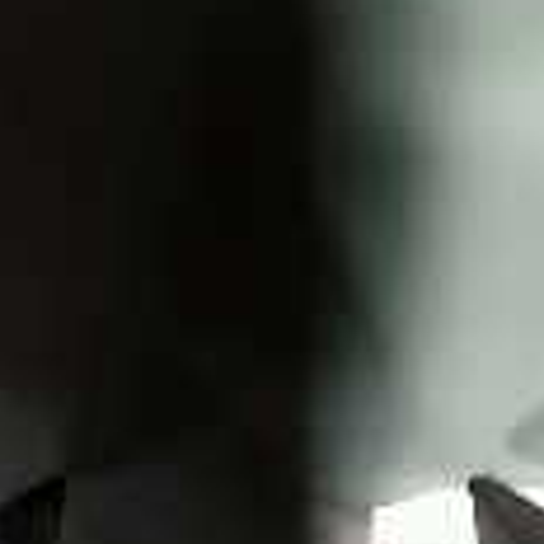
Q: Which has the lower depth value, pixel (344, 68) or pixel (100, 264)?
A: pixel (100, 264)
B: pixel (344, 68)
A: B
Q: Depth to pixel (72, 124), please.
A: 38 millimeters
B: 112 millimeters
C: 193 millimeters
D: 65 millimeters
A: C
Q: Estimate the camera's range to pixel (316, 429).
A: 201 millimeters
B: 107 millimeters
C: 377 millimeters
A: A
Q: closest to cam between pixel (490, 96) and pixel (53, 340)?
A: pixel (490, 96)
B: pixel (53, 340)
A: A
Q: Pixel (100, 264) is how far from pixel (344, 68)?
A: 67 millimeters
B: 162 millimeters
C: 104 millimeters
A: A
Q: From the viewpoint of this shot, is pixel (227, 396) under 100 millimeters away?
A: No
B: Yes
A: A
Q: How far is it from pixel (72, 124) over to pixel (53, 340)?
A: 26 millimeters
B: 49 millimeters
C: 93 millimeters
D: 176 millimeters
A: B
